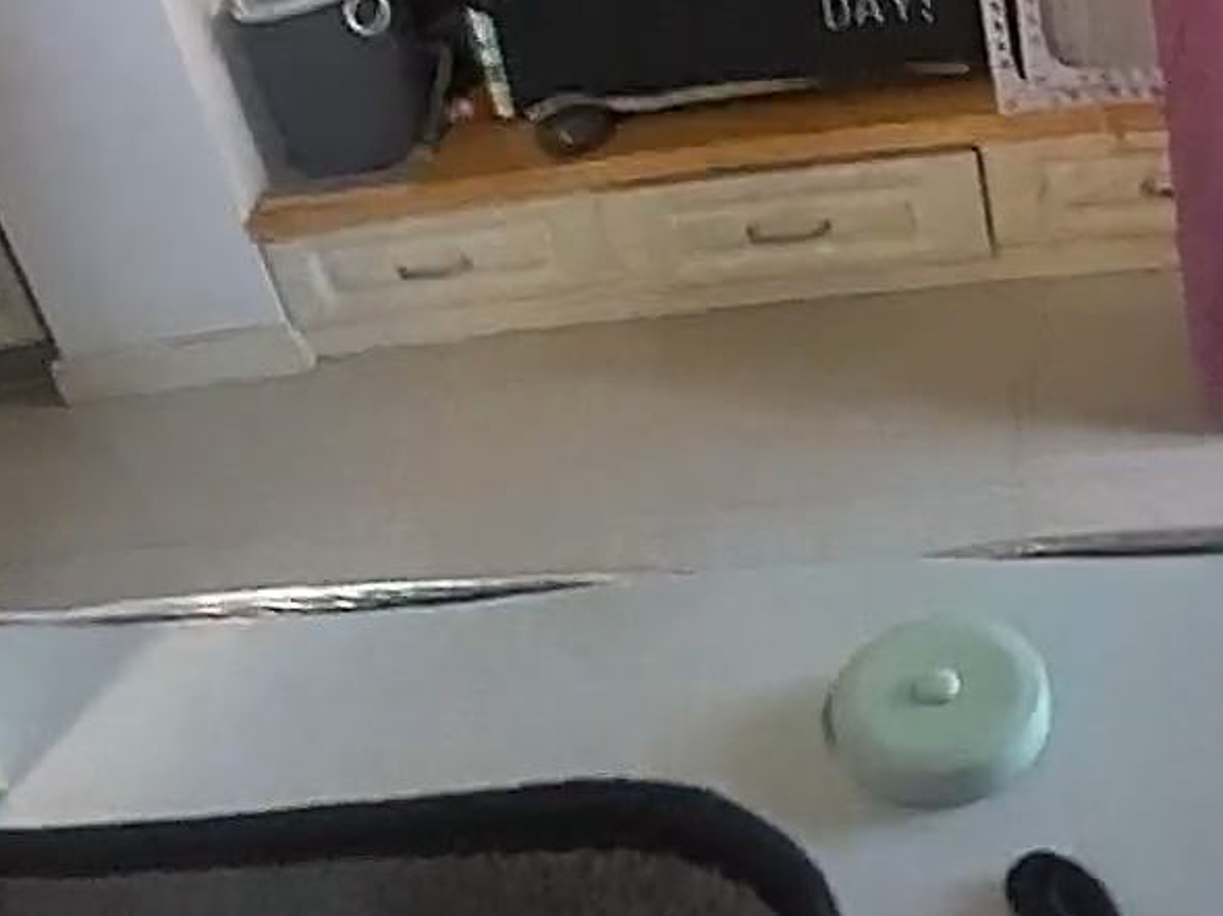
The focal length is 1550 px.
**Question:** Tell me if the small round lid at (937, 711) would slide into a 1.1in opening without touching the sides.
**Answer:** nope

